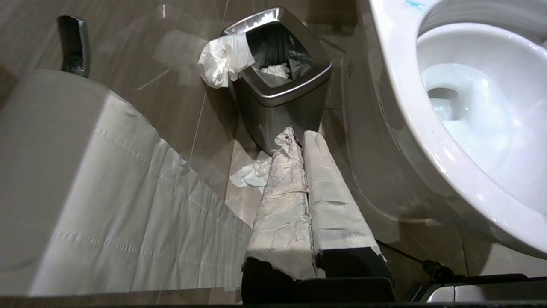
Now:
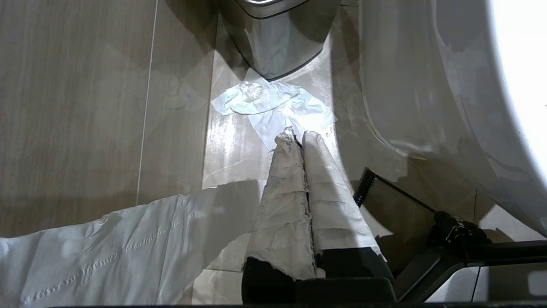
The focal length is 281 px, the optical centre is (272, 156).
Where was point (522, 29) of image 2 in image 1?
[412, 97]
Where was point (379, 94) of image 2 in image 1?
[363, 167]
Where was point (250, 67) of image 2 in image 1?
[261, 150]
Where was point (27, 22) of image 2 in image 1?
[149, 97]
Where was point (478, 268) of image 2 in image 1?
[453, 287]
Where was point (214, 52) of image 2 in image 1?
[234, 141]
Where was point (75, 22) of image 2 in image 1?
[166, 101]
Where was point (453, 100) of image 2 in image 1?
[395, 145]
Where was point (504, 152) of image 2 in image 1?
[421, 163]
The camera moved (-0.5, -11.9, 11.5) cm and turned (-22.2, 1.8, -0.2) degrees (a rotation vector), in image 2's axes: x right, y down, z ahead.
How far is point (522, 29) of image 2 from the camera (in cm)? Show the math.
Match in image 1: (412, 97)
Lens distortion: small
With the camera's turn undone = (412, 97) rotated by (22.2, -1.8, 0.2) degrees = (425, -31)
Shift in x = 425 - 522 = -97 px
Pixels from centre = 425 - 272 = 153 px
Depth = (focal length * move right - pixels from centre * move ahead) / shift = (281 * (-0.5) - 153 * 11.5) / (-97) = (-140.5 - 1759.5) / (-97) = -1900 / (-97) = 19.6 cm
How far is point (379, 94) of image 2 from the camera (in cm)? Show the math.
Match in image 1: (363, 167)
Lens distortion: small
With the camera's turn undone = (363, 167) rotated by (22.2, -1.8, 0.2) degrees = (359, 55)
Shift in y = 55 - 94 = -39 px
Pixels from centre = 55 - 156 = -101 px
Depth = (focal length * move down - pixels from centre * move ahead) / shift = (281 * (-11.9) - (-101) * 11.5) / (-39) = (-3343.9 - (-1161.5)) / (-39) = -2182.4 / (-39) = 56.0 cm
